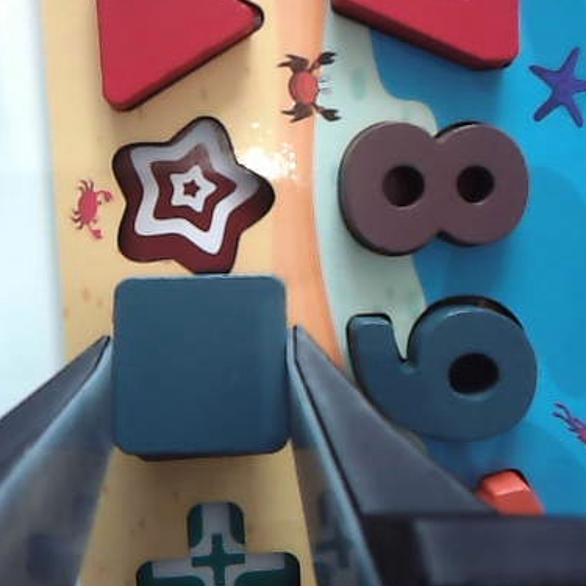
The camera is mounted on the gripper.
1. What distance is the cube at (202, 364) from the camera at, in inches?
4.5 inches
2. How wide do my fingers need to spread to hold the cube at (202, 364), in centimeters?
2.8 centimeters
